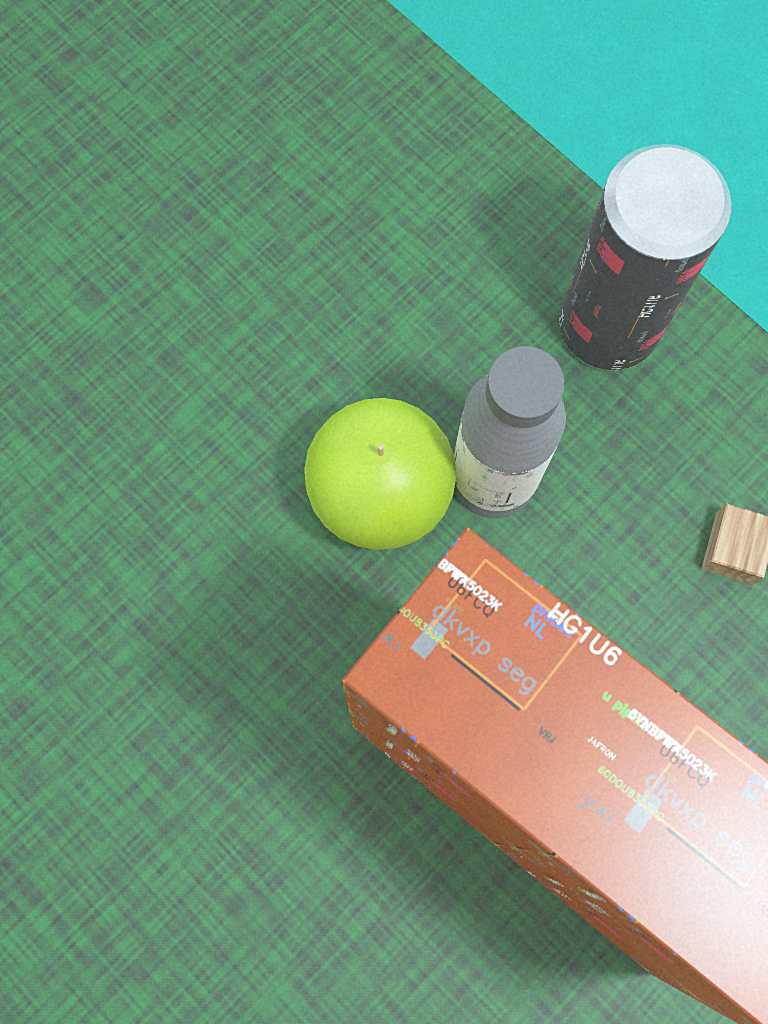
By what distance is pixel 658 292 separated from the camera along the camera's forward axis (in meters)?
0.52

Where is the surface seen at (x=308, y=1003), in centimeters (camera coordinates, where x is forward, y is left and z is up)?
(53.8, 3.4, -22.2)

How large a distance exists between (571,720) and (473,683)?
0.107ft

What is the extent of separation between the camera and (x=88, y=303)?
0.62m

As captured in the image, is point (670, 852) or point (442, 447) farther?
point (442, 447)

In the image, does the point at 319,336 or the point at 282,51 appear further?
the point at 282,51

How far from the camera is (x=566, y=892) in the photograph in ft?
1.55

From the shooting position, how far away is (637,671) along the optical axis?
1.236ft

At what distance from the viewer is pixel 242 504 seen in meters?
0.60

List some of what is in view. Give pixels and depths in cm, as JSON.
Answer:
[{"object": "bottle", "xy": [509, 432], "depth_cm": 48.7}, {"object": "box", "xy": [579, 770], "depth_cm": 36.9}]

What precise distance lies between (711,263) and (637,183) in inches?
40.07

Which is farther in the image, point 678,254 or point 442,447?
point 442,447

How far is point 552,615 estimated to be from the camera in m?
0.38

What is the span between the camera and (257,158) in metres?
0.65

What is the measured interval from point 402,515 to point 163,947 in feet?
0.74

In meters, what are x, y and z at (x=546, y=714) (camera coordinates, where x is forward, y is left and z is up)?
(0.373, -0.051, -0.063)

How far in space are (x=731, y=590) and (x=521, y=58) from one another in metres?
1.12

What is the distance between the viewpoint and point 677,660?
57.8cm
